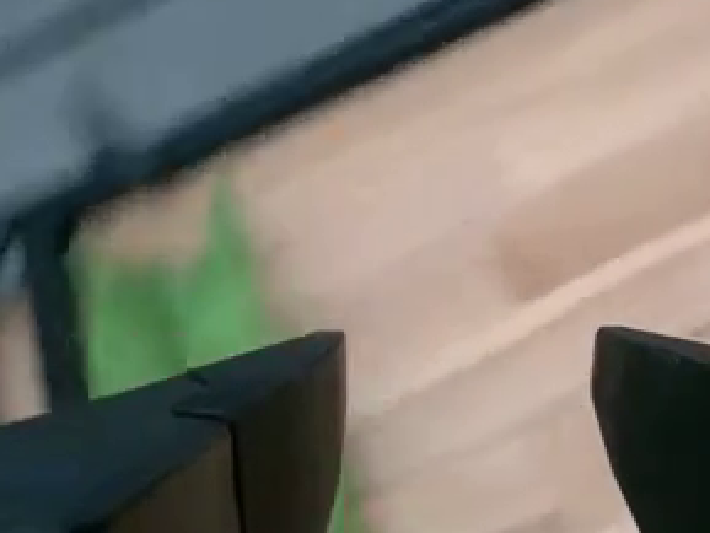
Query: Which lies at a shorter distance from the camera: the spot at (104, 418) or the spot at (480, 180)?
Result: The spot at (104, 418) is the nearer one.
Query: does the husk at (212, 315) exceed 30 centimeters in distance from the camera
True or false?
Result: true
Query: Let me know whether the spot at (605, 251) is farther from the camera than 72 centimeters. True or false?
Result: false
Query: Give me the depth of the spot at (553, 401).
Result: About 31.9 centimeters from the camera.
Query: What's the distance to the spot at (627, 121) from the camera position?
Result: The spot at (627, 121) sits about 36.1 centimeters away.
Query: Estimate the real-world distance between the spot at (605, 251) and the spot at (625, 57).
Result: Roughly 10.4 centimeters in a straight line.
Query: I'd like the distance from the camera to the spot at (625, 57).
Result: Roughly 37.5 centimeters.
